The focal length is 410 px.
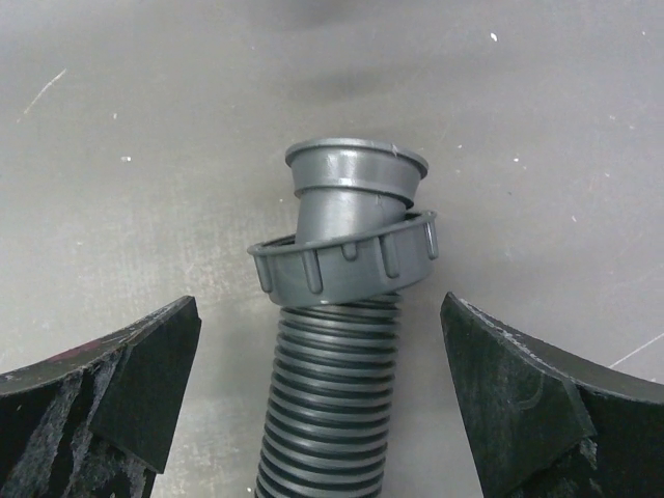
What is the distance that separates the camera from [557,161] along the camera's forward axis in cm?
19.4

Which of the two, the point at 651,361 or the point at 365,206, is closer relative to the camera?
the point at 365,206

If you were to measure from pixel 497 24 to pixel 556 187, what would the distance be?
0.284 ft

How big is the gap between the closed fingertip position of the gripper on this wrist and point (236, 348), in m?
0.051

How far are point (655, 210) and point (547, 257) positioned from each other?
0.199ft

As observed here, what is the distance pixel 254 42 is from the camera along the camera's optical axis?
0.193 meters

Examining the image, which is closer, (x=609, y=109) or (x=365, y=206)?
(x=365, y=206)

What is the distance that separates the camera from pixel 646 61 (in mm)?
203

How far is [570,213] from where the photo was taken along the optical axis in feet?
0.628

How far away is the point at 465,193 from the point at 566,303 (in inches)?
2.72

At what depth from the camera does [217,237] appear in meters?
0.181

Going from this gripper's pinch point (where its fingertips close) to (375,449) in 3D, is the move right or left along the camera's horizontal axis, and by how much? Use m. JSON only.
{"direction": "right", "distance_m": 0.018}

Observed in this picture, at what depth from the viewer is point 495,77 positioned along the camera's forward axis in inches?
7.77

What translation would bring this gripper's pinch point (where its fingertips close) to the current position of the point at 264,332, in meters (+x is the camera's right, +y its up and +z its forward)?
(-0.026, -0.015, 0.028)

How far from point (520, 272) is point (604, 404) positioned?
130 mm

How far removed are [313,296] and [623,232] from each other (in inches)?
6.33

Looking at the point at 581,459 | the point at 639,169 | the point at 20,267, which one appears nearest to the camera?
the point at 581,459

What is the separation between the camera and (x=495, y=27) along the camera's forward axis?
0.657 ft

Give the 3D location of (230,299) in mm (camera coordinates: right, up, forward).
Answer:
(-44, -21, 178)

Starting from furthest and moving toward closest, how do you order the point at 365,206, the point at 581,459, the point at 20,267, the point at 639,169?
1. the point at 639,169
2. the point at 20,267
3. the point at 365,206
4. the point at 581,459

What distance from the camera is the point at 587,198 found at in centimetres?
19.3

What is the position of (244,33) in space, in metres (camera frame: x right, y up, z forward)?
(-0.042, 0.105, 0.193)

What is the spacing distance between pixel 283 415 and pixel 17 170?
0.161m

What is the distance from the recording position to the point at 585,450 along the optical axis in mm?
69

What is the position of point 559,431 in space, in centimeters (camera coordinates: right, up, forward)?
(4.4, -3.4, 7.7)

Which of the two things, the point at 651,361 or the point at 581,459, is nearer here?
the point at 581,459

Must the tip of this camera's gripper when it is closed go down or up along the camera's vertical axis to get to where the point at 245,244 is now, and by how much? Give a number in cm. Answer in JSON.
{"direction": "up", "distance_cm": 2.4}
